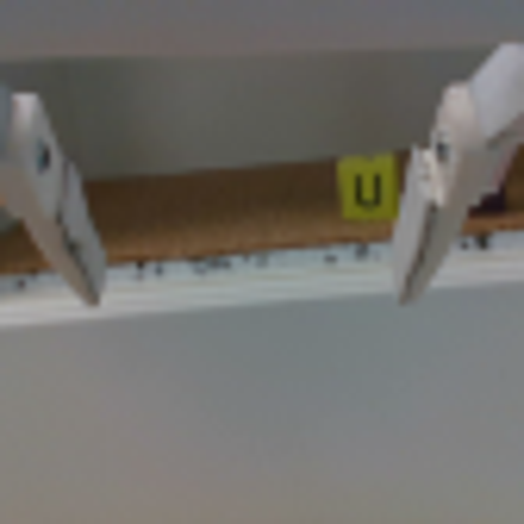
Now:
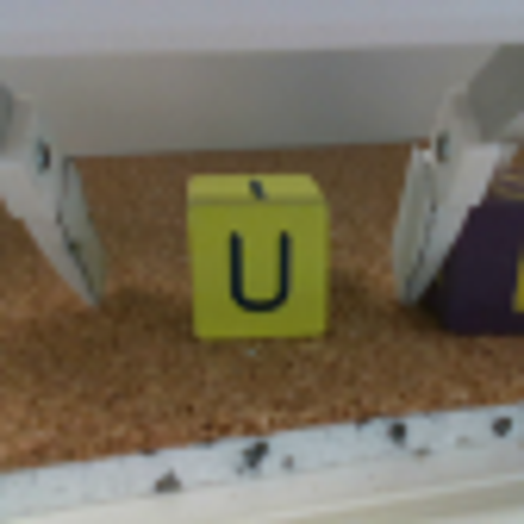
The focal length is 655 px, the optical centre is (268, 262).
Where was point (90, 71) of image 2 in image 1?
[288, 113]
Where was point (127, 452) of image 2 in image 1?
[317, 246]
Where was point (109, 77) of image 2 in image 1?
[299, 115]
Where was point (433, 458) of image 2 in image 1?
hidden
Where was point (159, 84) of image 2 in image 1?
[328, 117]
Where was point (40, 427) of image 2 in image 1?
[287, 241]
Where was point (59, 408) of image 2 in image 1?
[292, 237]
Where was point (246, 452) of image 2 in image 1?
[359, 250]
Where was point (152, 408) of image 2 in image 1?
[325, 237]
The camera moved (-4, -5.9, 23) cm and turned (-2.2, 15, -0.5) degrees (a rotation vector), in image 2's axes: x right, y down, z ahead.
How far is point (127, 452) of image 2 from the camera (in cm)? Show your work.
Match in image 1: (317, 246)
Lens distortion: small
With the camera's turn undone = (317, 246) rotated by (2.2, -15, 0.5) degrees = (144, 220)
Disparity in y = 220 − 452 = -232 px
Pixels from centre = 220 − 262 = -42 px
Depth = (focal length × move down − pixels from centre × move ahead) ÷ disparity = (655 × (-5.9) − (-42) × 23) ÷ (-232) = (-3864.5 − (-966)) ÷ (-232) = -2898.5 ÷ (-232) = 12.5 cm
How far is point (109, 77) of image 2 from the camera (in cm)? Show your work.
Match in image 1: (299, 115)
Lens distortion: small
With the camera's turn undone = (299, 115) rotated by (2.2, -15, 0.5) degrees = (126, 84)
Disparity in x = 126 − 109 = 17 px
Pixels from centre = 126 − 268 = -142 px
Depth = (focal length × move right − pixels from centre × move ahead) ÷ disparity = (655 × (-4) − (-142) × 23) ÷ 17 = (-2620 − (-3266)) ÷ 17 = 646 ÷ 17 = 38.0 cm
